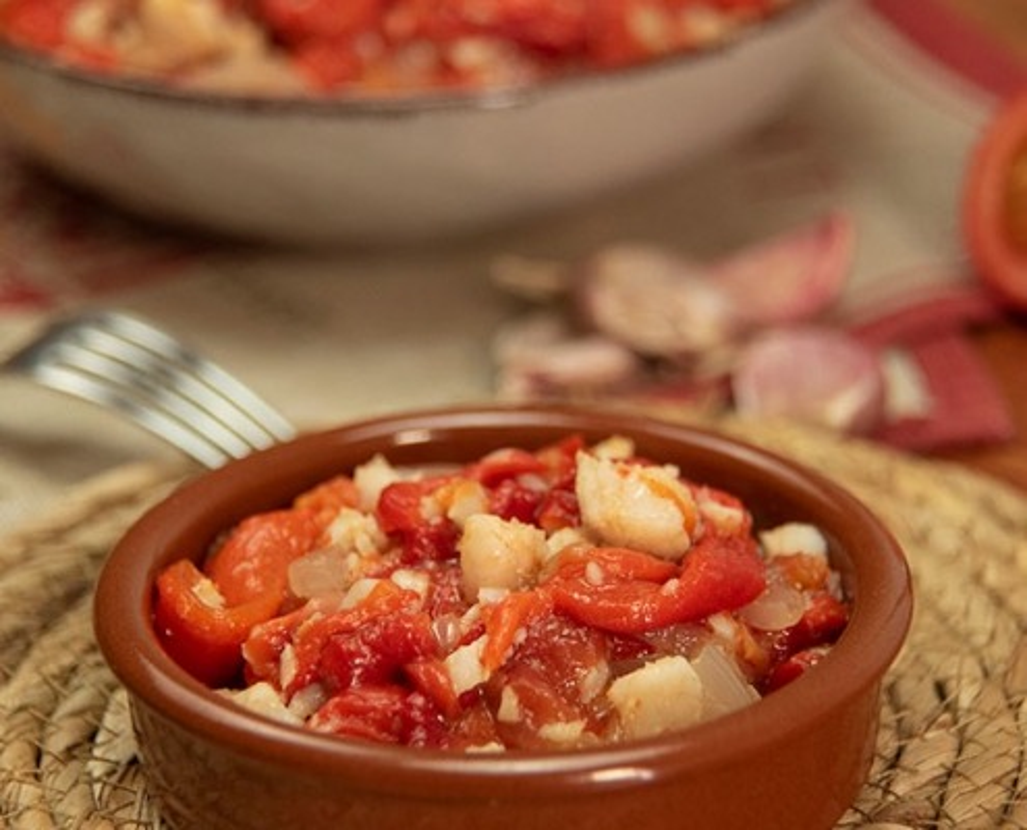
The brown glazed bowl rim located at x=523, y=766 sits 36.4 centimeters from the camera.
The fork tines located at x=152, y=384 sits 51.2 centimeters from the camera.
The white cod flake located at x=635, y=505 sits 41.0 centimeters from the camera.
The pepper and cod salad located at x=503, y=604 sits 39.5 centimeters from the camera.
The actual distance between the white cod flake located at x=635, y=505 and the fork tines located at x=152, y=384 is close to 13.3 centimeters.
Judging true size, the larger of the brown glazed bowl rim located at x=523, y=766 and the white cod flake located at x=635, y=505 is the brown glazed bowl rim.
